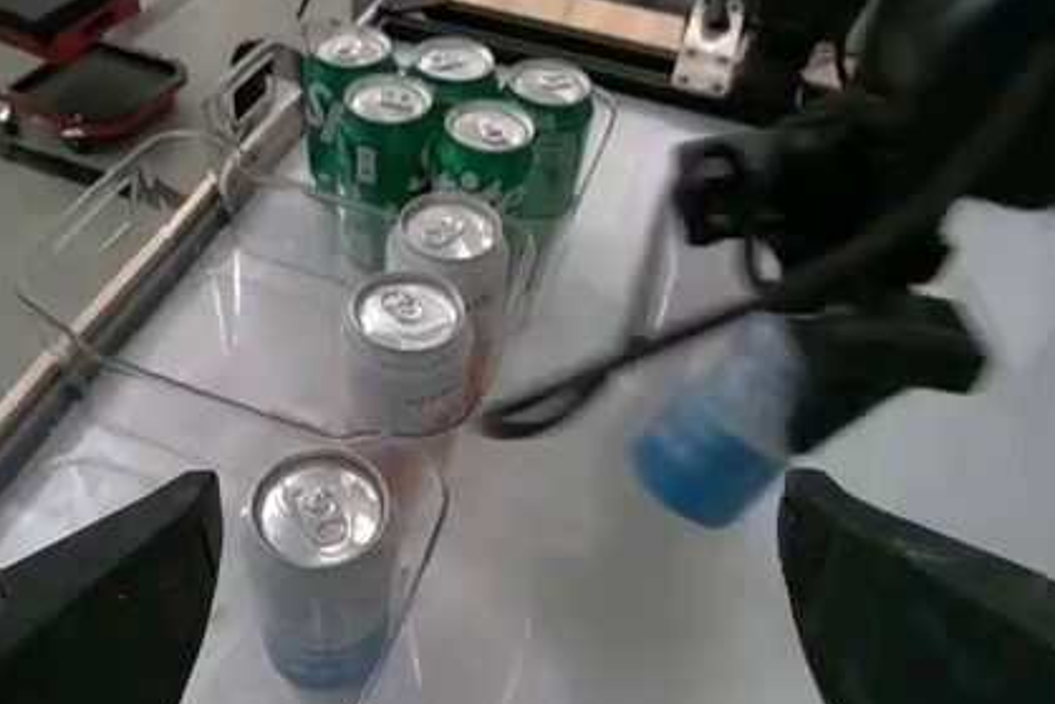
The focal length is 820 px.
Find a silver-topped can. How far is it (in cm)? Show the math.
Pixel: (324, 541)
Edge pixels: (251, 569), (394, 569)
Apparent span = 394 − 251 = 143 px
Physical span ≈ 5.8 cm
Distance = focal length × physical span ÷ apparent span = 820 × 5.8 ÷ 143 = 33.3 cm
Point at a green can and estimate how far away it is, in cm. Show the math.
Pixel: (352, 54)
Edge pixels: (308, 150), (367, 28)
Apparent span = √((367 − 308)² + (150 − 28)²) = 136 px
Physical span ≈ 9.4 cm
Distance = focal length × physical span ÷ apparent span = 820 × 9.4 ÷ 136 = 56.7 cm
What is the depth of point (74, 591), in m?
0.071
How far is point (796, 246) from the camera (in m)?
0.340
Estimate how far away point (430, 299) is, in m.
0.405
